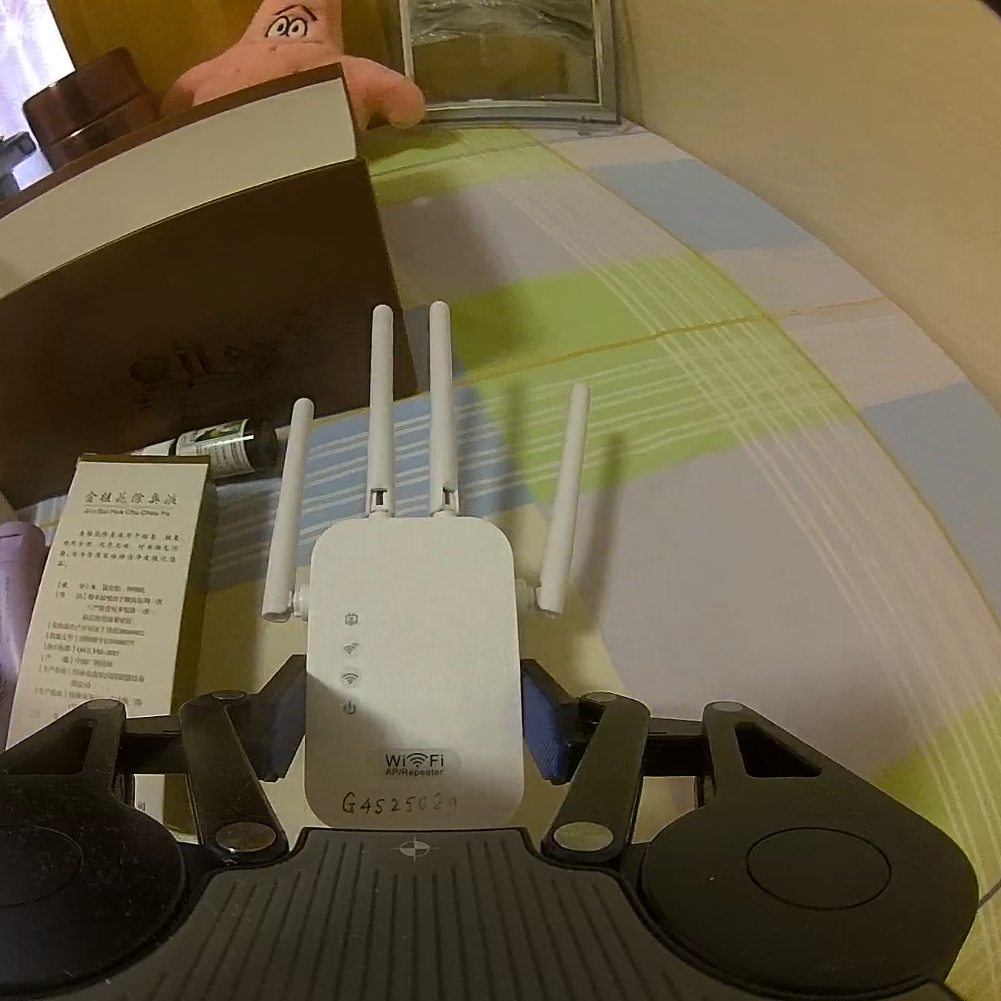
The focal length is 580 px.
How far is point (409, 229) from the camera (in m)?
0.359
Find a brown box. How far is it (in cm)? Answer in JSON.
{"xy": [145, 309], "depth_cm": 20.0}
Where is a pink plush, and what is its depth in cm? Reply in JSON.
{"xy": [276, 55], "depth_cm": 34.1}
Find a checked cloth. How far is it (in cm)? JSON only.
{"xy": [724, 538], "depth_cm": 19.9}
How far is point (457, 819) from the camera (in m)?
0.115
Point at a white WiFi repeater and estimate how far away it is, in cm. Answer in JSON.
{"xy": [416, 617], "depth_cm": 13.6}
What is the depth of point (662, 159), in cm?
38.0
